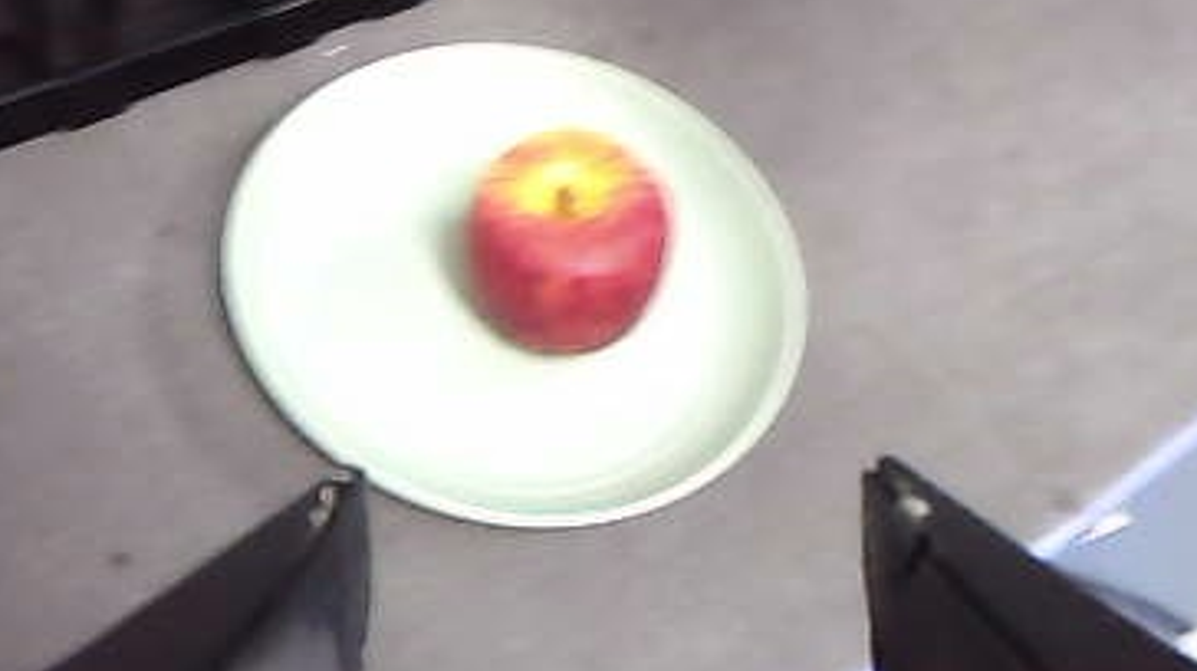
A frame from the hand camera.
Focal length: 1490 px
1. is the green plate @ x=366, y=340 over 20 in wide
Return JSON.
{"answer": false}
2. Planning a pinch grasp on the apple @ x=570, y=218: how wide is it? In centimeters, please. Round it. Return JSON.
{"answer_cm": 7}
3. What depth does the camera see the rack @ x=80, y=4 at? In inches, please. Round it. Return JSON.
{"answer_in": 21}
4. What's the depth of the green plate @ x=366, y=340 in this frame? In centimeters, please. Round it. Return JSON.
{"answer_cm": 51}
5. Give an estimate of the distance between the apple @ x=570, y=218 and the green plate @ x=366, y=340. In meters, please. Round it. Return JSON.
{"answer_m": 0.08}
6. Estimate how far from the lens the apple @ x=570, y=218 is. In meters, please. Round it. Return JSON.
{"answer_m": 0.49}
